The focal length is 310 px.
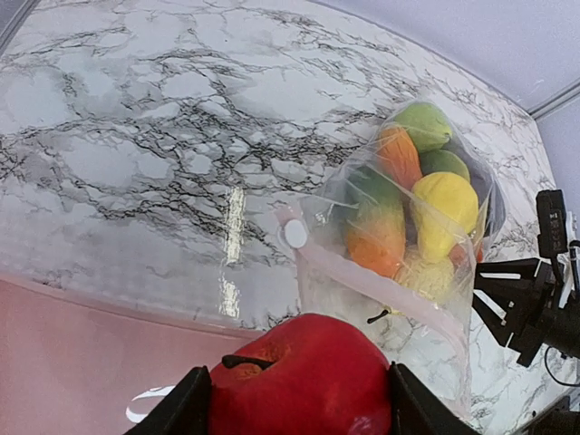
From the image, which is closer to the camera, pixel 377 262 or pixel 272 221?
pixel 377 262

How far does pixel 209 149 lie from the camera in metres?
0.285

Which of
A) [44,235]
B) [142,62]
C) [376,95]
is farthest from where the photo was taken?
[376,95]

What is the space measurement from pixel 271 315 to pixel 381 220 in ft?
0.425

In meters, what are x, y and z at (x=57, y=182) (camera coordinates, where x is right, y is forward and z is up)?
(-0.219, 0.222, 0.038)

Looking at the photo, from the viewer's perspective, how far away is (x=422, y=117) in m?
0.314

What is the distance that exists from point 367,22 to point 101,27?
427mm

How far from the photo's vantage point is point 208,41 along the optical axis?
32.2cm

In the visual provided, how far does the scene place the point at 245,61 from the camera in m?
0.331

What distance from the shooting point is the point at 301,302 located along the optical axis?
0.276 meters

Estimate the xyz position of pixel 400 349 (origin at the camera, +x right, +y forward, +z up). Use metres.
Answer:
(0.113, 0.298, -0.135)

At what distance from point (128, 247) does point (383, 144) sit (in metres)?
0.273

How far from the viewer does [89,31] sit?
0.268 metres

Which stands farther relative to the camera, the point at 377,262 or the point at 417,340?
the point at 417,340

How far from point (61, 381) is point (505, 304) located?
39.6cm

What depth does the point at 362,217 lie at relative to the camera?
272 millimetres

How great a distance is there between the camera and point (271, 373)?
0.082 m

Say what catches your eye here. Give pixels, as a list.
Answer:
- zip-top bag (362, 299)
